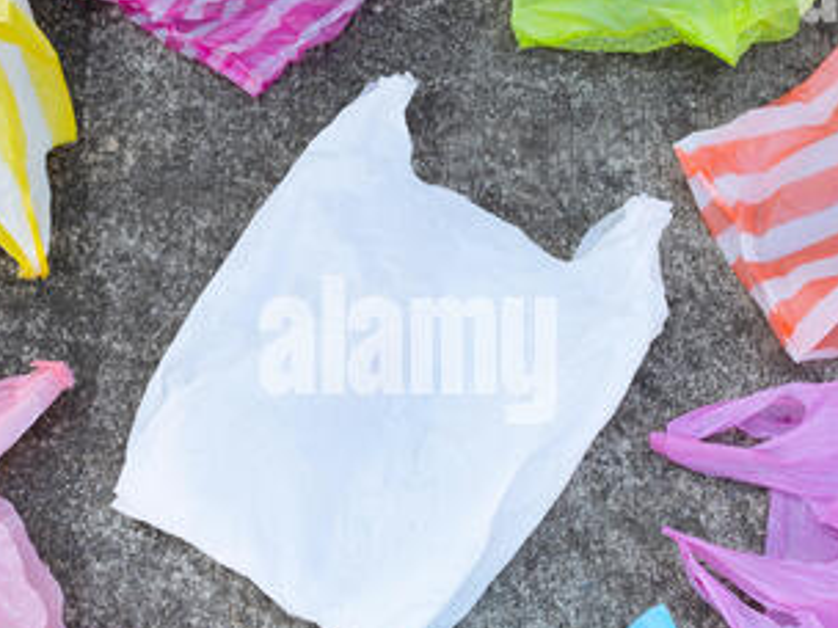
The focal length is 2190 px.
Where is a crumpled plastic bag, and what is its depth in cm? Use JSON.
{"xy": [387, 386], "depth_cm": 172.7}
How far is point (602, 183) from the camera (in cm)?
185.9
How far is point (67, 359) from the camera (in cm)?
178.9
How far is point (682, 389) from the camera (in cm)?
181.5
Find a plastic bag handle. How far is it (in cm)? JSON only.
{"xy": [729, 455], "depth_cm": 177.0}
